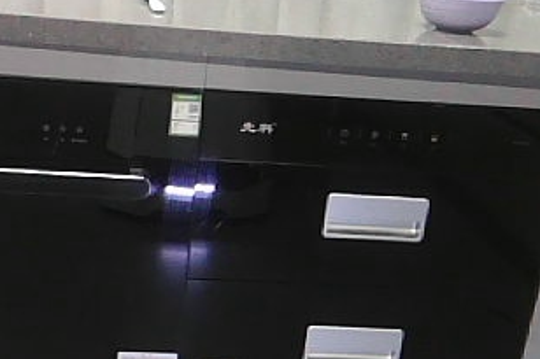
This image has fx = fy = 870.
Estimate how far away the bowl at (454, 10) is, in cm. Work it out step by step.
Physical size ~ 11.0 cm
Opposite edges: (422, 7), (495, 14)
Apparent size = sqrt((495 - 422)**2 + (14 - 7)**2) = 73 px
Depth = focal length * physical size / apparent size = 870 * 11.0 / 73 = 131.1 cm
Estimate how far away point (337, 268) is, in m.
1.391
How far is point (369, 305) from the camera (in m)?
1.421
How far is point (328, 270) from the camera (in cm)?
139.1
